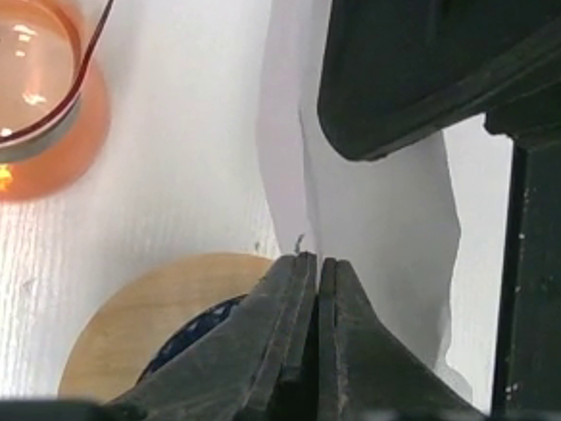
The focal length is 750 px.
Which of the point at (365, 327) and the point at (227, 187) is the camera farther from? -> the point at (227, 187)
Which of the point at (244, 156) and the point at (504, 68) is the camera farther from? -> the point at (244, 156)
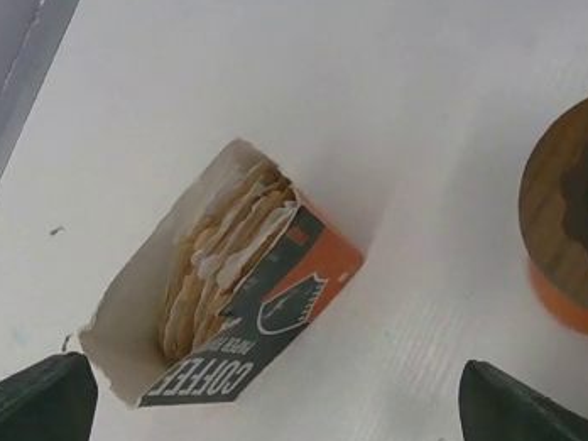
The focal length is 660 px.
Which of the point at (205, 154) and the point at (538, 281) is the camera farther from? -> the point at (205, 154)
Which of the point at (151, 93) and the point at (352, 294) is the camera farther from? -> the point at (151, 93)
